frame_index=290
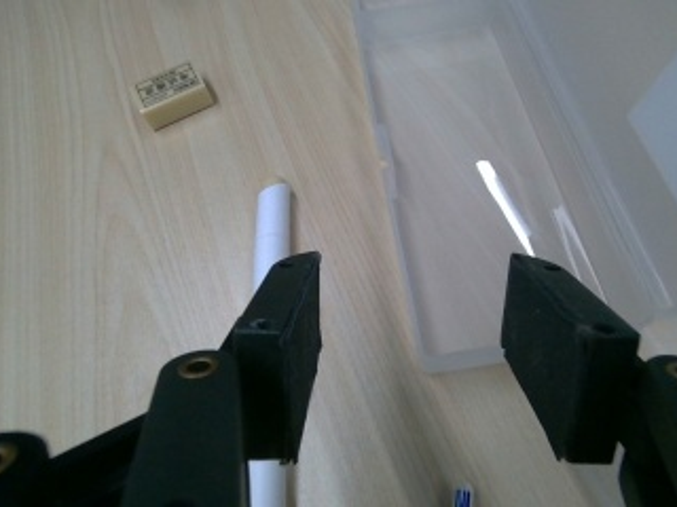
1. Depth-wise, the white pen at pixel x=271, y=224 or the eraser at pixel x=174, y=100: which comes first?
the white pen
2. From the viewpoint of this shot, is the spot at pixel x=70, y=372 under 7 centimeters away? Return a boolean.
False
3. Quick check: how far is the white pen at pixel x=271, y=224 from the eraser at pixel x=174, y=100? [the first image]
Straight line: 8.8 centimeters.
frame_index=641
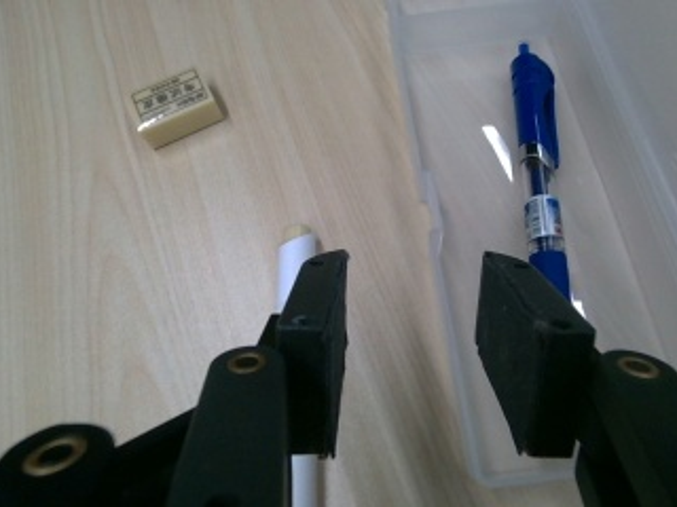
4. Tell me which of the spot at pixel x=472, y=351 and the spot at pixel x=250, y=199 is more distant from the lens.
the spot at pixel x=250, y=199
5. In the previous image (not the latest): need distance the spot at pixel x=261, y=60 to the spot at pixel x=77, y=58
Straight line: 10.7 centimeters.
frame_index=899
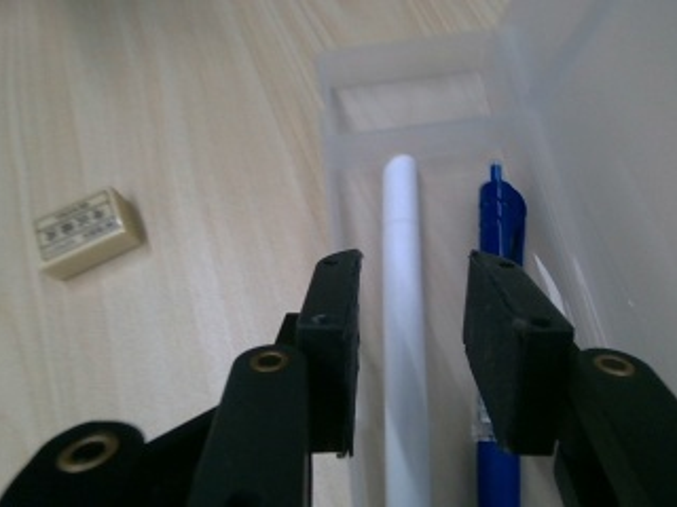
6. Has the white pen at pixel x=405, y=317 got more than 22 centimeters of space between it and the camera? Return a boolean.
False
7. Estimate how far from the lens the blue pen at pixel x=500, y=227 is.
Maybe 15.1 centimeters.
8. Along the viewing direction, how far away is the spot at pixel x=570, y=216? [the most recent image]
Looks like 15.7 centimeters.
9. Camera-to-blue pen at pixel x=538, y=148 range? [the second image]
It's 15.9 centimeters away.
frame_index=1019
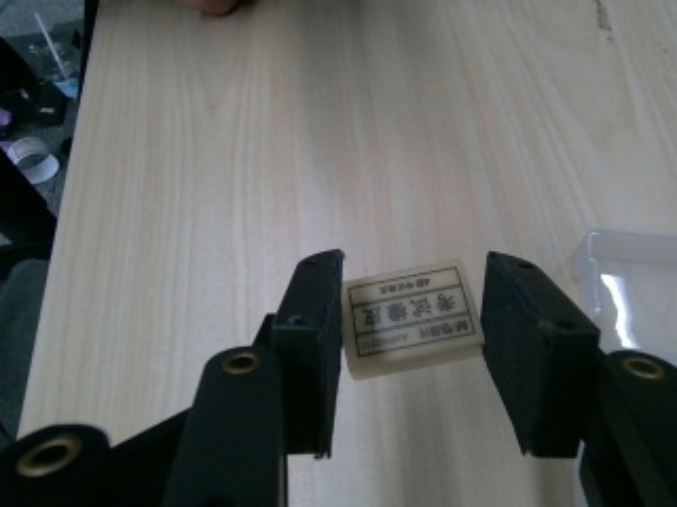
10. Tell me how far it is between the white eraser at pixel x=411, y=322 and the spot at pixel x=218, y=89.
About 17.7 centimeters apart.
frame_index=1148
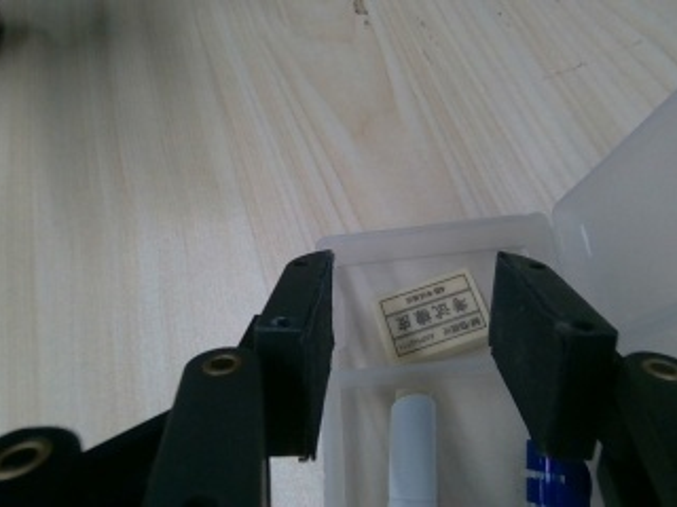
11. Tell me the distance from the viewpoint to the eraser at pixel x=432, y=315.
About 13.5 centimeters from the camera.
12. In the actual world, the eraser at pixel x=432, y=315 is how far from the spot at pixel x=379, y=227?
It comes to 4.3 centimeters.
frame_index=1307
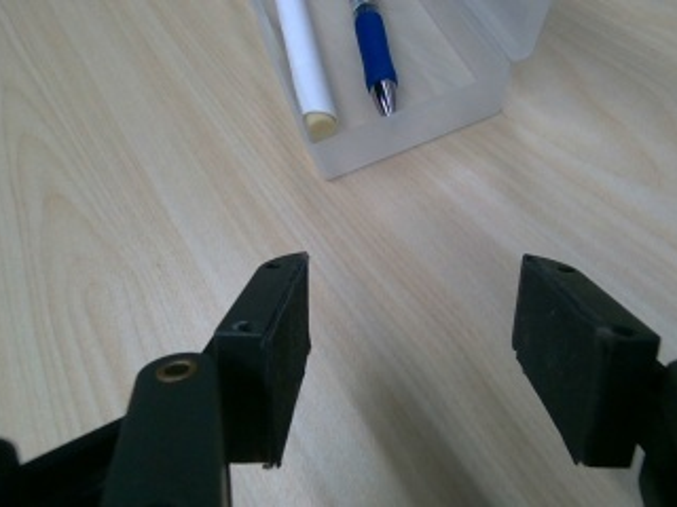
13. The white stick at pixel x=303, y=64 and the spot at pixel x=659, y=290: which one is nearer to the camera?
the spot at pixel x=659, y=290
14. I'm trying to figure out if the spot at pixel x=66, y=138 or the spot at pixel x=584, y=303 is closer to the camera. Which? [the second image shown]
Pretty sure it's the spot at pixel x=584, y=303.
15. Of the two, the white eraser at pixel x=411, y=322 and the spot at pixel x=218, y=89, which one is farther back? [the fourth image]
The spot at pixel x=218, y=89 is further away.
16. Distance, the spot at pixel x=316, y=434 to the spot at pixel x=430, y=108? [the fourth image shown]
Around 17.2 centimeters.
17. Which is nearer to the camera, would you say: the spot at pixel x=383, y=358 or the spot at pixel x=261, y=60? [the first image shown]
The spot at pixel x=383, y=358, it seems.
